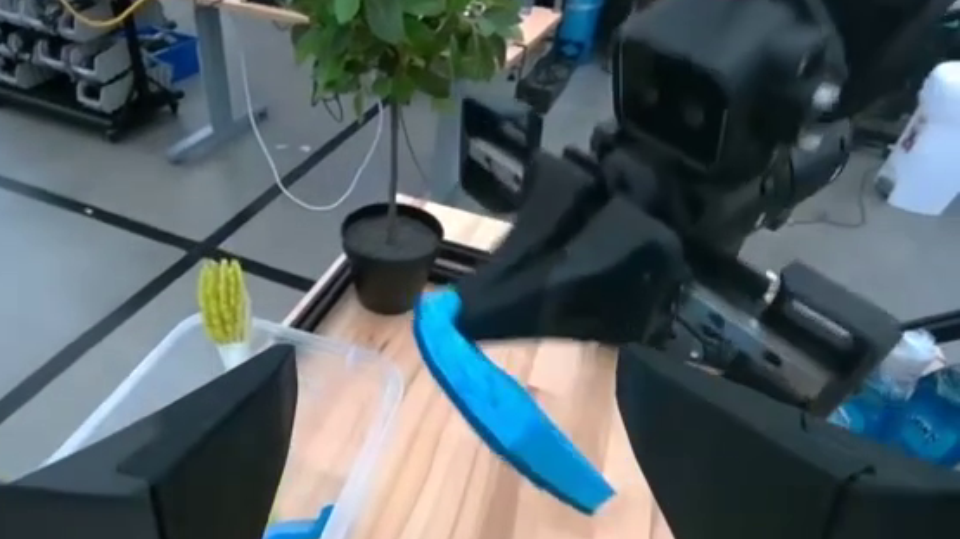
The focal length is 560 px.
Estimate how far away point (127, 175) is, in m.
2.561
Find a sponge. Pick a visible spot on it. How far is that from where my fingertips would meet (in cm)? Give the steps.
Where the fingertips would meet: pixel (462, 374), depth ≈ 11.0 cm
Sponge: pixel (511, 408), depth ≈ 15.4 cm
Ahead = object depth - fingertip depth = 15.4 - 11.0 = 4.4 cm
Right of the fingertips ≈ 1.7 cm
Down from the fingertips ≈ 1.7 cm
Straight-line distance = √(ahead² + right² + down²) = √(4.4² + 1.7² + 1.7²) = 5.0 cm
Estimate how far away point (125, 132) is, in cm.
287.6
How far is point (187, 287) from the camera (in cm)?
200.1
